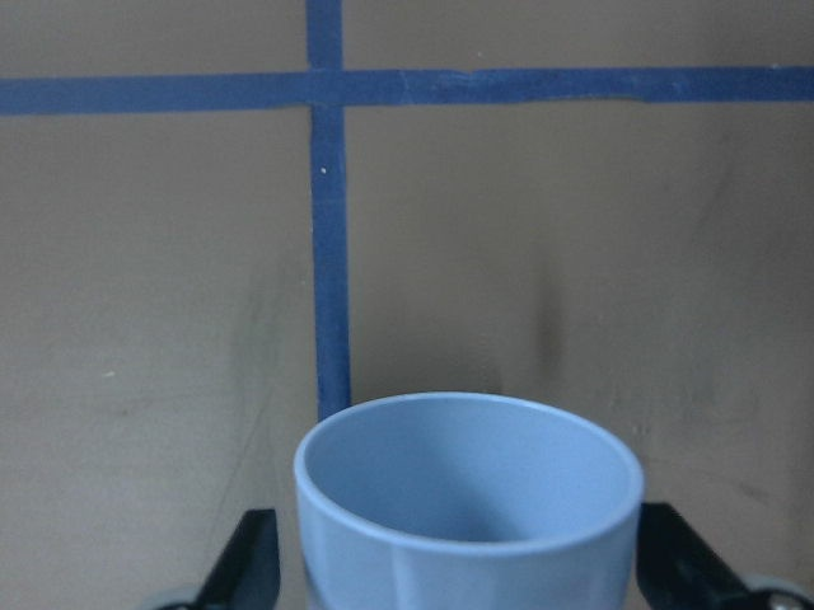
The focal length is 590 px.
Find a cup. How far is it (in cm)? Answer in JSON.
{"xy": [445, 501], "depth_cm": 16.9}
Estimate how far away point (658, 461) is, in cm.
18.6
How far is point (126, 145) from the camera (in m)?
0.170
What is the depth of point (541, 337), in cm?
18.0
